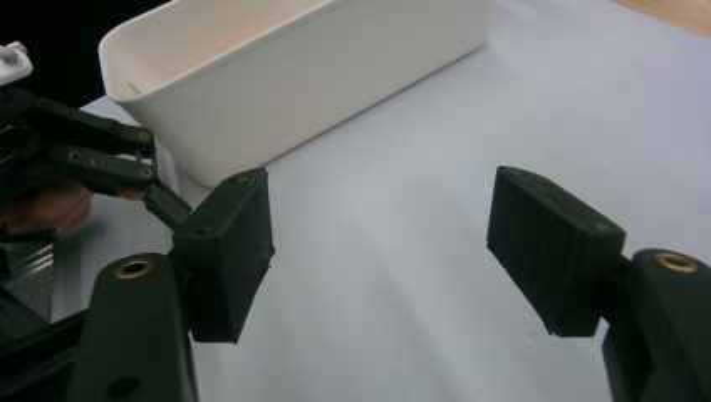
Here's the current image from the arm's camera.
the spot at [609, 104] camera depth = 24.8 cm
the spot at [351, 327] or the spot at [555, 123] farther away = the spot at [555, 123]
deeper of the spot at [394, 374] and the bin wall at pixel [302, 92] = the bin wall at pixel [302, 92]
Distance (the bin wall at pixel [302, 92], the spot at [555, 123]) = 17.5 cm
